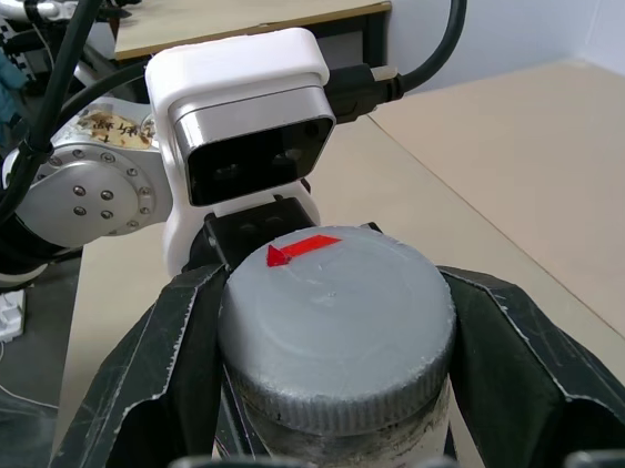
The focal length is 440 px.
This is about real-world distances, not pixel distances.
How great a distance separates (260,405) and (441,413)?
0.039 meters

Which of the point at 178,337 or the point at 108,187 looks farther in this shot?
the point at 108,187

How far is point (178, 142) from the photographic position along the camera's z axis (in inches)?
4.53

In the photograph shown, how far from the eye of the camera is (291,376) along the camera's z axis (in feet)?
0.247

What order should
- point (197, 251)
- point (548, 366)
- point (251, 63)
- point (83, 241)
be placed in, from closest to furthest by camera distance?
point (548, 366) → point (251, 63) → point (197, 251) → point (83, 241)

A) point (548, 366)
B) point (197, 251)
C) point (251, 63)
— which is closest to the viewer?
point (548, 366)

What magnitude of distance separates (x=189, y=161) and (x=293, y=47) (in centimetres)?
4.2

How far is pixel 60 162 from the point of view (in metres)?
0.189

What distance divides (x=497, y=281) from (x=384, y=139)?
485 millimetres

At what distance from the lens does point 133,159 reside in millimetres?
195

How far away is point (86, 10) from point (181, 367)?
0.104 m

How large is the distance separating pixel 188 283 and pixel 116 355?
21 millimetres

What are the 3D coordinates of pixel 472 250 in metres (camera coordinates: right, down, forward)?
(0.135, 0.014, 0.374)

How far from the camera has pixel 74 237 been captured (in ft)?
0.717

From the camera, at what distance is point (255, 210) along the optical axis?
0.151 metres

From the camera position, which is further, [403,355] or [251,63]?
[251,63]

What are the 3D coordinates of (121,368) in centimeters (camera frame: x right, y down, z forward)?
(-2.8, 2.0, 6.2)

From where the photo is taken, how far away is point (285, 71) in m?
0.114

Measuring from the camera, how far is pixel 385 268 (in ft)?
0.307

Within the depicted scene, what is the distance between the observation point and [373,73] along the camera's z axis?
0.482 ft

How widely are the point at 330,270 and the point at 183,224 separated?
0.083 m

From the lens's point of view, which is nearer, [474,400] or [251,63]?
[474,400]

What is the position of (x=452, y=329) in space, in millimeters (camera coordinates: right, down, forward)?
(26, 18, 81)
